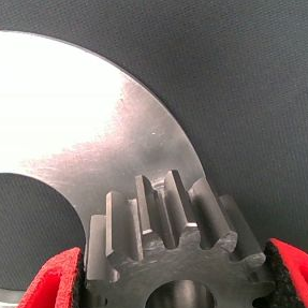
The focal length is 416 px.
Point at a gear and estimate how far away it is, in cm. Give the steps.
Position in the image: (176, 296)
Edges: (86, 267), (269, 276)
Apparent size = √((269 - 86)² + (276 - 267)²) = 183 px
Actual size ≈ 3.8 cm
Distance = focal length · actual size / apparent size = 416 · 3.8 / 183 = 8.6 cm
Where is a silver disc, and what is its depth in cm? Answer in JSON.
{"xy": [4, 140], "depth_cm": 12.7}
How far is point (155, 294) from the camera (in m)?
0.09
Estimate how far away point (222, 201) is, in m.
0.10
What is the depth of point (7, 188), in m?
0.14
